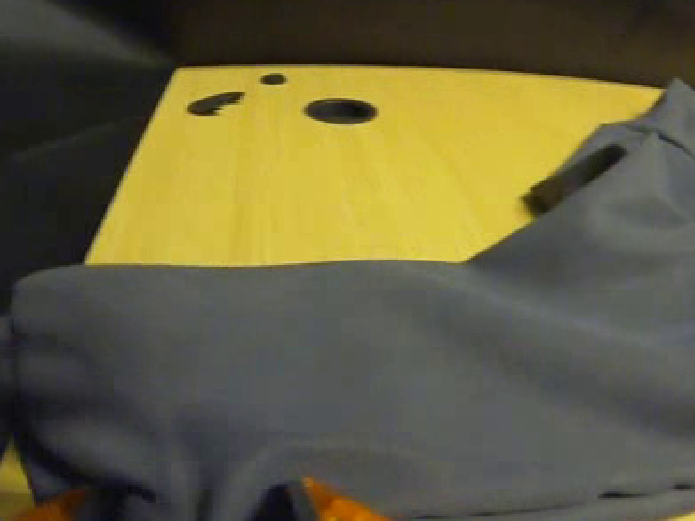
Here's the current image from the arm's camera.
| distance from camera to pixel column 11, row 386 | 15.0cm |
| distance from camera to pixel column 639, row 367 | 17.2cm |
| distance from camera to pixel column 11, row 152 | 39.0cm |
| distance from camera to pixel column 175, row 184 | 30.7cm |
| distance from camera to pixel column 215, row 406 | 15.4cm |
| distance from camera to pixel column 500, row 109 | 42.3cm |
